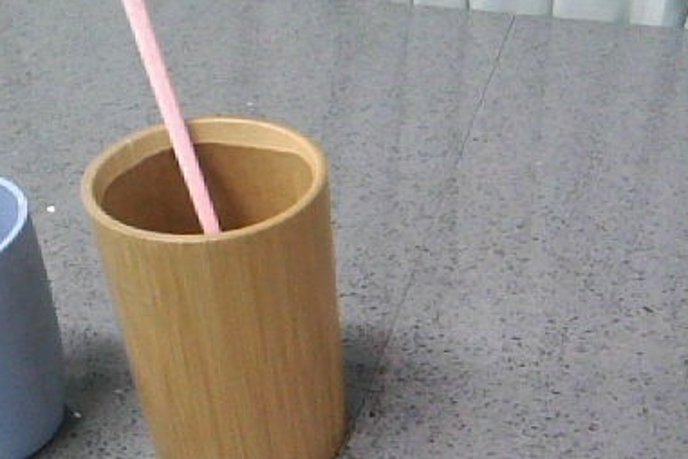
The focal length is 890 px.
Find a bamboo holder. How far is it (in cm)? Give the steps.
Location: (230, 315)
Endpoints: (121, 329), (334, 290)
Apparent size = sqrt((334 - 121)^2 + (329 - 290)^2) = 217 px
Real size ≈ 7.6 cm
Depth = focal length * real size / apparent size = 890 * 7.6 / 217 = 31.2 cm
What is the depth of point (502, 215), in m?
0.517
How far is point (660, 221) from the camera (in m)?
0.513
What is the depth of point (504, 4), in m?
0.749
